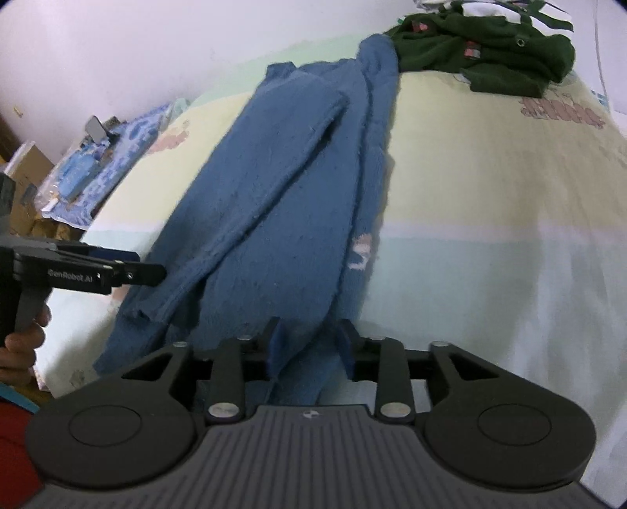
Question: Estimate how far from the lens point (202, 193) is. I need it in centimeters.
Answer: From where the picture was taken, point (202, 193) is about 25.2 cm away.

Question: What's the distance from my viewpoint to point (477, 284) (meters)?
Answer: Point (477, 284) is at a depth of 0.155 m.

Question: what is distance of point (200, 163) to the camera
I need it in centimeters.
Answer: The estimated depth of point (200, 163) from the camera is 34.4 cm.

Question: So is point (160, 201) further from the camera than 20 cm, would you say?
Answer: Yes

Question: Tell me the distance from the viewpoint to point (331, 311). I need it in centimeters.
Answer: Point (331, 311) has a depth from the camera of 16.3 cm.

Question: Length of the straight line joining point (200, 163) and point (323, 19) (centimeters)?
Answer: Taking depth into account, point (200, 163) and point (323, 19) are 44.9 cm apart.

